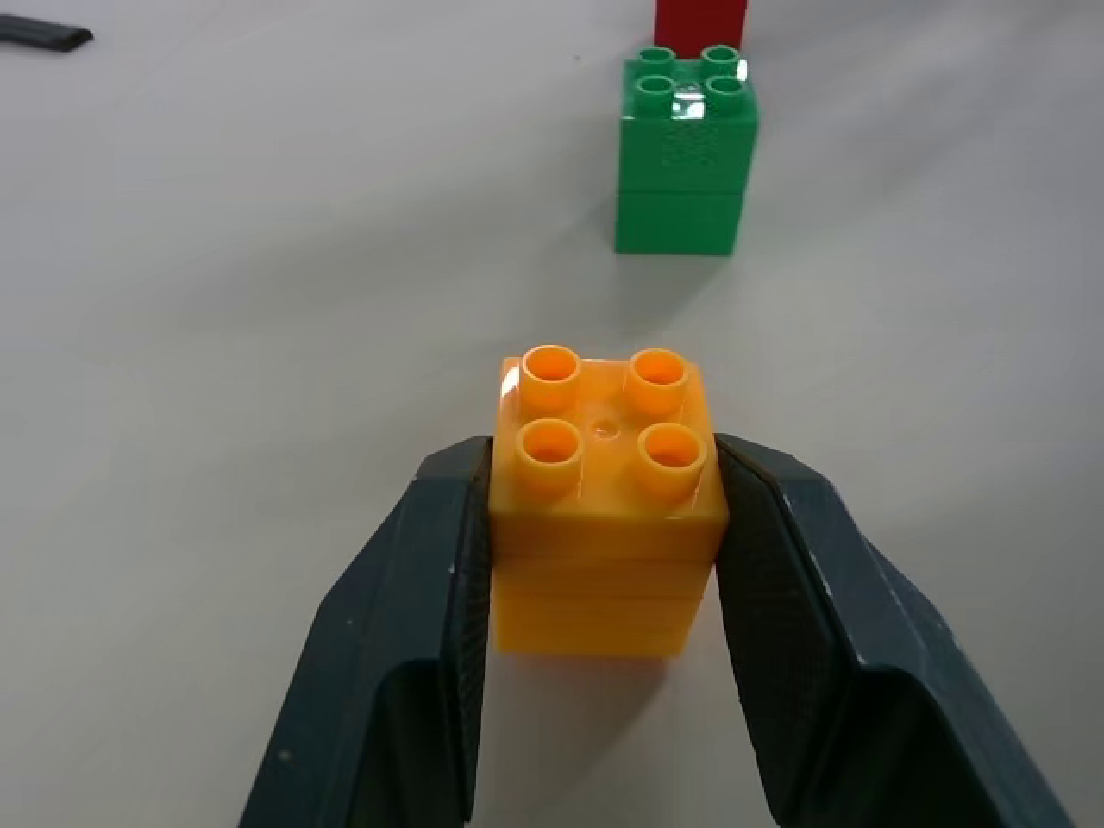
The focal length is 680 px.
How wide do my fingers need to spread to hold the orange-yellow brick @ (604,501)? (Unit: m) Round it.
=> approx. 0.03 meters
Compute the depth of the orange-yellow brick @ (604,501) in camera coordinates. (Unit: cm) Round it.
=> approx. 9 centimeters
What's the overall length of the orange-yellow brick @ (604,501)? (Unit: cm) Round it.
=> approx. 4 centimeters
